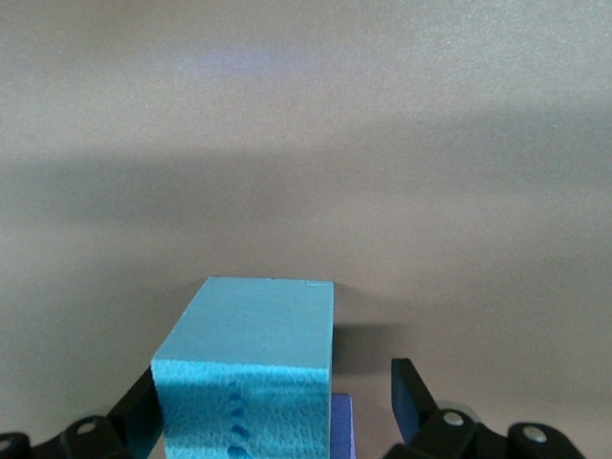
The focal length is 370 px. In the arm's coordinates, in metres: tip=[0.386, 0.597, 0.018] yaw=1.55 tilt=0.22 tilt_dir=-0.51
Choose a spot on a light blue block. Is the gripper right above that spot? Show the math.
Light blue block: pixel (250, 369)
Going straight down, the gripper lands at: (283, 365)
Offset right in the picture ~ -0.003 m
Offset up in the picture ~ 0.029 m
Picture right, in the arm's axes = (cos(yaw), sin(yaw)) = (cos(1.55), sin(1.55)) = (0.021, 1.000)
Picture up, in the arm's axes = (-sin(yaw), cos(yaw)) = (-1.000, 0.021)
Move = offset right * picture right + offset up * picture up = -0.003 * (0.021, 1.000) + 0.029 * (-1.000, 0.021) = (-0.029, -0.002) m
Target = tip + move = (0.386, 0.597) + (-0.029, -0.002) = (0.357, 0.595) m
Length of the move = sqrt((-0.029)**2 + (-0.002)**2) = 0.029 m
Lined up (within 0.02 m)? 0.029 >= 0.02, so no
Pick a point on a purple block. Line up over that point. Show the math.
Purple block: pixel (340, 426)
Going straight down, the gripper lands at: (283, 365)
Offset right in the picture ~ 0.026 m
Offset up in the picture ~ -0.032 m
Picture right, in the arm's axes = (cos(yaw), sin(yaw)) = (cos(1.55), sin(1.55)) = (0.021, 1.000)
Picture up, in the arm's axes = (-sin(yaw), cos(yaw)) = (-1.000, 0.021)
Move = offset right * picture right + offset up * picture up = 0.026 * (0.021, 1.000) + (-0.032) * (-1.000, 0.021) = (0.033, 0.025) m
Target = tip + move = (0.386, 0.597) + (0.033, 0.025) = (0.419, 0.622) m
Length of the move = sqrt(0.033**2 + 0.025**2) = 0.041 m
Lined up to begin with (within 0.02 m)? 0.041 >= 0.02, so no
